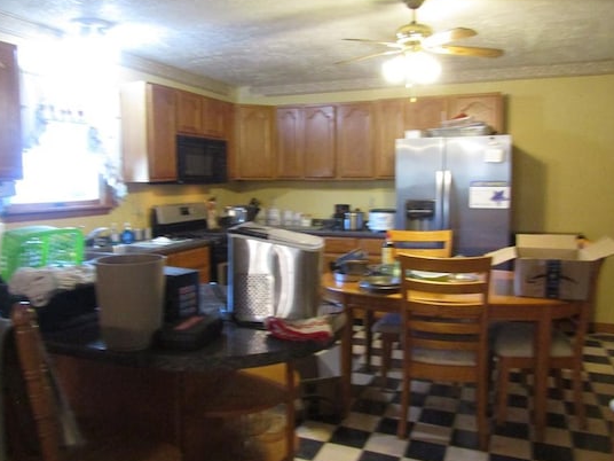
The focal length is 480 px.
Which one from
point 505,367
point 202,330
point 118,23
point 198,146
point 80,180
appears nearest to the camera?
point 202,330

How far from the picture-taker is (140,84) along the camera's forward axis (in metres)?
3.87

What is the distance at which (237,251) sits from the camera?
1.55 m

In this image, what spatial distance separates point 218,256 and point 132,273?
307cm

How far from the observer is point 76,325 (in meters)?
1.46

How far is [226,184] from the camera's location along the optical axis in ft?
17.5

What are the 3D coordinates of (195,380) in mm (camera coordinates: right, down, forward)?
(-352, 471, 1525)

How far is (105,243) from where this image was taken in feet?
12.0

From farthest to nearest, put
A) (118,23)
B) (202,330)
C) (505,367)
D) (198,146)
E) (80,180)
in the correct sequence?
(198,146) → (80,180) → (118,23) → (505,367) → (202,330)

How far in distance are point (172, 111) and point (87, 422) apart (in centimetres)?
311

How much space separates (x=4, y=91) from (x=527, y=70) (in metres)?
4.12

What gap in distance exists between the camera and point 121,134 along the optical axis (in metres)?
3.96

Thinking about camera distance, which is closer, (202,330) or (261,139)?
(202,330)

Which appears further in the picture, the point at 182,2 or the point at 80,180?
the point at 80,180

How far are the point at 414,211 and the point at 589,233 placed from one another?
1660 millimetres

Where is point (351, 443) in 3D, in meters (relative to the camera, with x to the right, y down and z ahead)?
(0.23, 1.11, 2.52)

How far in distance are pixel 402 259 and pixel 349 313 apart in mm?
613

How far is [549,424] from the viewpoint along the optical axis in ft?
8.78

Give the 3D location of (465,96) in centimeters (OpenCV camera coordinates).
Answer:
(146, -123, 436)

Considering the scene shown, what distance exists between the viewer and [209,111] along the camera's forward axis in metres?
4.64

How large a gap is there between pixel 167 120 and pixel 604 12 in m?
3.25

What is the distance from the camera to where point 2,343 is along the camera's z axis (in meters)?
1.02

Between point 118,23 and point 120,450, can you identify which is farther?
point 118,23
